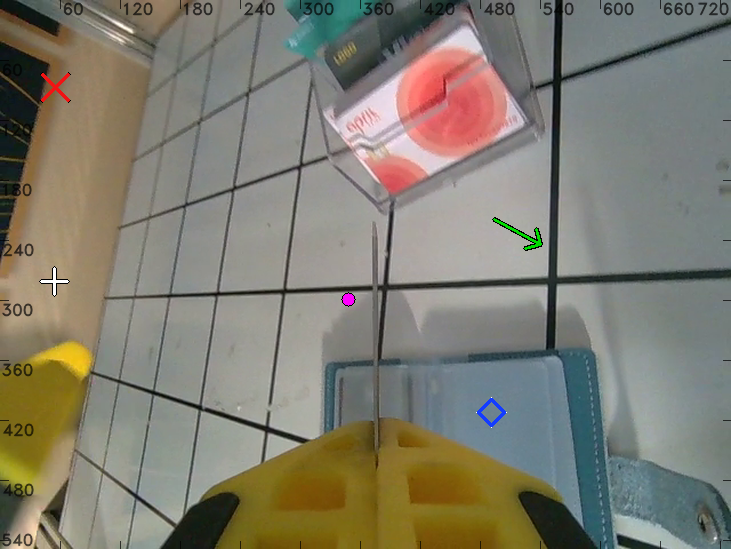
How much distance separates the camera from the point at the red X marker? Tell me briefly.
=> Roughly 0.657 m from the viewpoint.
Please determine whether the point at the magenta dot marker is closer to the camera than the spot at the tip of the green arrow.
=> no
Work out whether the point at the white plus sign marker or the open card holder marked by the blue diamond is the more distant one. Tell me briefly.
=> I think the point at the white plus sign marker.
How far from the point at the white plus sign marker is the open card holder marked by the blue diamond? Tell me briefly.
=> Estimated: 0.674 m.
